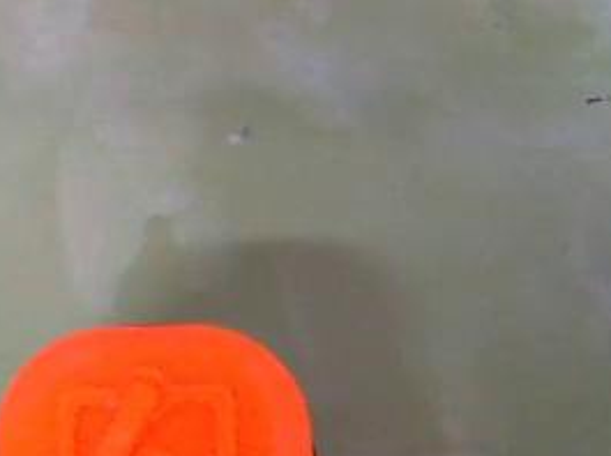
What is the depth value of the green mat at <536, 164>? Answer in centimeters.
Looks like 11.2 cm.
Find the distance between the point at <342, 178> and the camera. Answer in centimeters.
Approximately 11.0 cm.
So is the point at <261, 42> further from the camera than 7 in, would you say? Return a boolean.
False
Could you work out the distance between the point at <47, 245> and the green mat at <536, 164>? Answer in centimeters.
Roughly 5.9 cm in a straight line.
